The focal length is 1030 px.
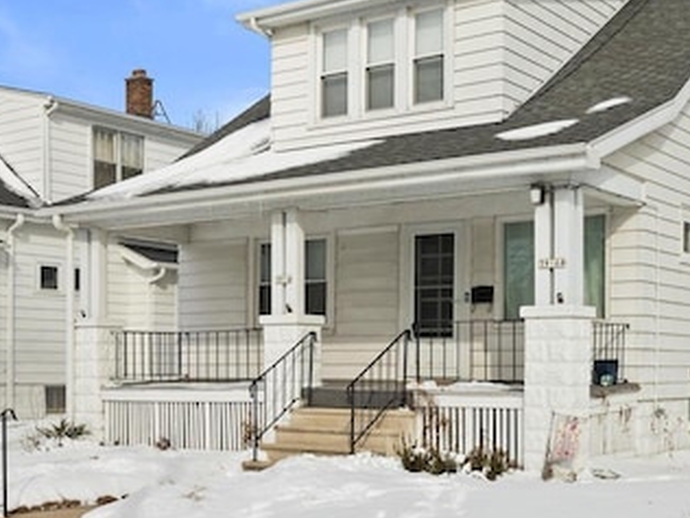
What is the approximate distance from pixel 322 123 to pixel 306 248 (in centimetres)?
197

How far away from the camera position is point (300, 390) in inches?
511

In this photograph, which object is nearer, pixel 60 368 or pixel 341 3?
pixel 341 3

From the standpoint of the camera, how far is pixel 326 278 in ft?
50.8

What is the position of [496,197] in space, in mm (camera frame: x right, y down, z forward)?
(1926, -774, 13019)

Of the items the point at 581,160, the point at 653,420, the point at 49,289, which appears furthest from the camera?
the point at 49,289

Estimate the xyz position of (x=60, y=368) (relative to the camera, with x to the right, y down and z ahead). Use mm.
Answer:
(-6115, 2359, 22440)

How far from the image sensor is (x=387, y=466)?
10.6 m

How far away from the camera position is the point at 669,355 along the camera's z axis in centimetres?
1299

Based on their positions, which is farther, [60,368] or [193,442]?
[60,368]

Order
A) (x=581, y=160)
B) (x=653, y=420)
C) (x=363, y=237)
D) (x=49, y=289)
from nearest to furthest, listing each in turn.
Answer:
(x=581, y=160), (x=653, y=420), (x=363, y=237), (x=49, y=289)

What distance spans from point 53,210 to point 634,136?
8.59 meters

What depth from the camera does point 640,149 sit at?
40.6 feet

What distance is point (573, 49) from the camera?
15181 mm

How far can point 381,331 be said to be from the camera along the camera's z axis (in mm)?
14883

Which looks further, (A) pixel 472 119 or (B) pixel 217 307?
(B) pixel 217 307

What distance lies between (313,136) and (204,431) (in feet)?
15.1

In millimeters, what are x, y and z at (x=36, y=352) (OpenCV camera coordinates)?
(-6490, 1989, 22010)

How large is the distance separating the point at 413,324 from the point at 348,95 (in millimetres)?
3437

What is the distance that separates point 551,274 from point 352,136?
190 inches

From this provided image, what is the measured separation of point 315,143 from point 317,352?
137 inches

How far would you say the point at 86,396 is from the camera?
49.6ft

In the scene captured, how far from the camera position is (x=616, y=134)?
1088 cm
